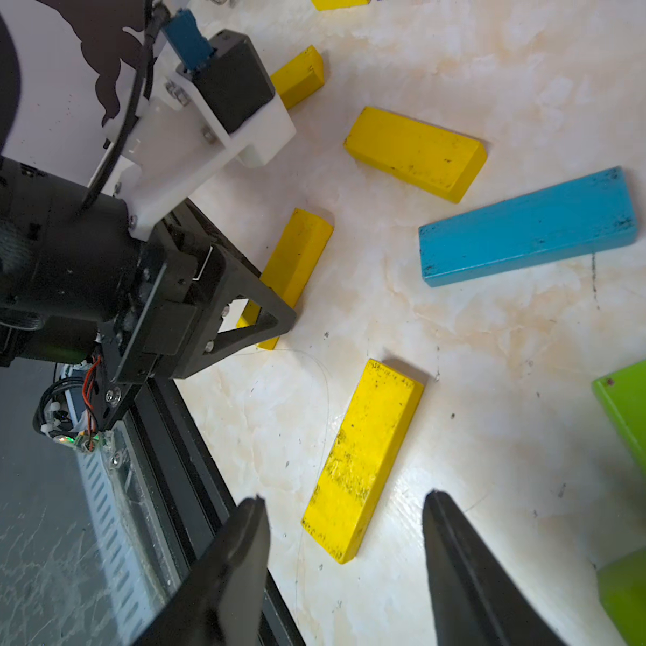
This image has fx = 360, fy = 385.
<question>Robot, is the long yellow bar under 2 inches from your finger tips?</question>
<answer>no</answer>
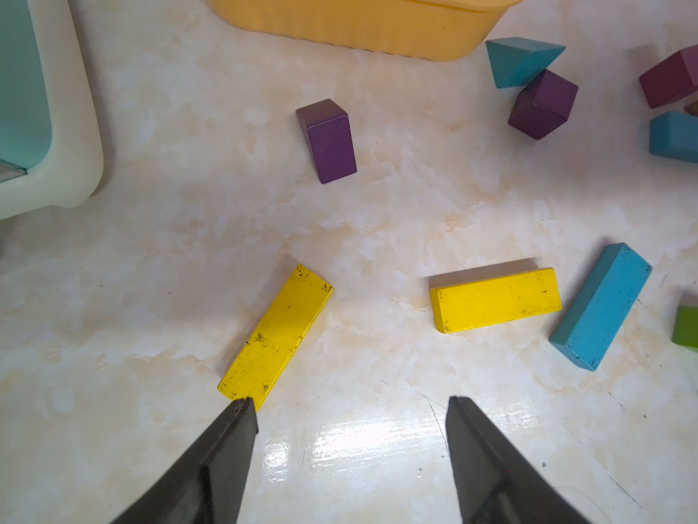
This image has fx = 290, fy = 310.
<question>Robot, is the thin yellow bar at column 275, row 335 under 3 inches from your finger tips?</question>
<answer>no</answer>
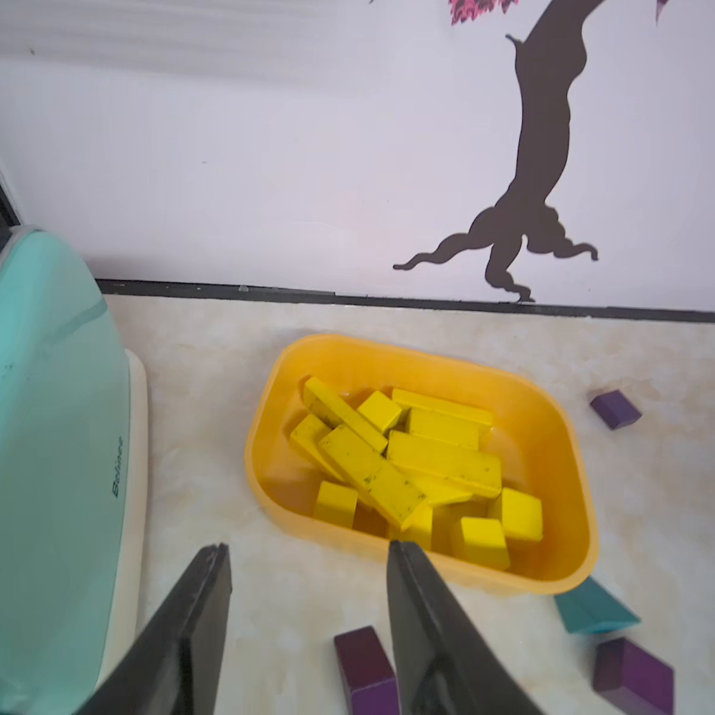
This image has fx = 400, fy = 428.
<question>Robot, is the blocks at column 408, row 461 under 6 inches from your finger tips?</question>
<answer>no</answer>
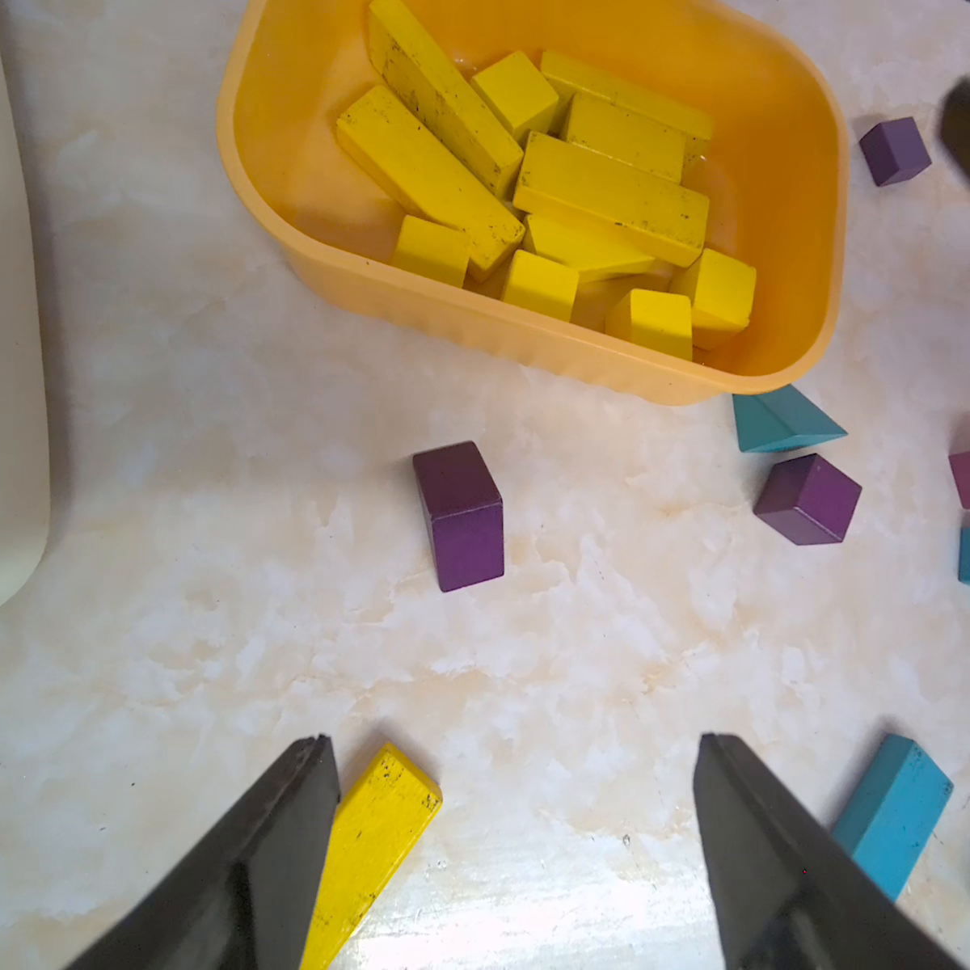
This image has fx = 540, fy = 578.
<question>Robot, is the bar at column 376, row 841 under 10 inches from your finger tips?</question>
<answer>yes</answer>
